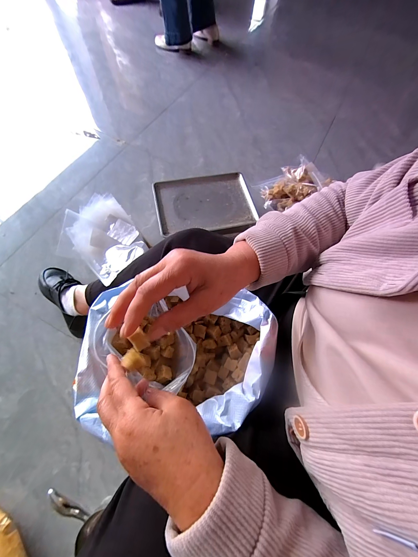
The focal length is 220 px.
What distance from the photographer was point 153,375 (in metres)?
0.318

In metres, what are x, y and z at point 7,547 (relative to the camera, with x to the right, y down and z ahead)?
(-0.408, 0.546, 0.442)

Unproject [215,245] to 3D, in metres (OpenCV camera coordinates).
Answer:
(0.014, -0.070, 0.467)

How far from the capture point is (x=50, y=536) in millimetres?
500

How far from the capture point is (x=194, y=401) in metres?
0.342

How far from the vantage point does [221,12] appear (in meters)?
1.485

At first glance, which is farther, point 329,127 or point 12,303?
point 329,127

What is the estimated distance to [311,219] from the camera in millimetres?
276

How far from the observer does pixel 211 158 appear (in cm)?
102.1

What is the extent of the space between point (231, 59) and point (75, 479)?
2164 millimetres

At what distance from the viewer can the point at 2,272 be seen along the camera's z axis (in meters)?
0.738

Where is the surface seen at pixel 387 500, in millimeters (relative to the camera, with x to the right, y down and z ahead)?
(103, 128, 126)

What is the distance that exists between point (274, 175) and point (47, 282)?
990mm

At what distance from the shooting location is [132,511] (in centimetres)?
21.8

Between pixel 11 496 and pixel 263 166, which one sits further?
pixel 263 166

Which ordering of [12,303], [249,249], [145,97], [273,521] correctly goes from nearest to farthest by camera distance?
1. [273,521]
2. [249,249]
3. [12,303]
4. [145,97]

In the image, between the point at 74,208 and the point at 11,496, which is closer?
the point at 11,496

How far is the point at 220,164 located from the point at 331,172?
62.7cm

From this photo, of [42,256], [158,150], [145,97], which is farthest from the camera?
[145,97]

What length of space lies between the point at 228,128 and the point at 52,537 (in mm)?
1570

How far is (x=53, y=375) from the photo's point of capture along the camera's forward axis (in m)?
0.630

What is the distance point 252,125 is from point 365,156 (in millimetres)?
662

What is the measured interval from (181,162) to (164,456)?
1.068 meters
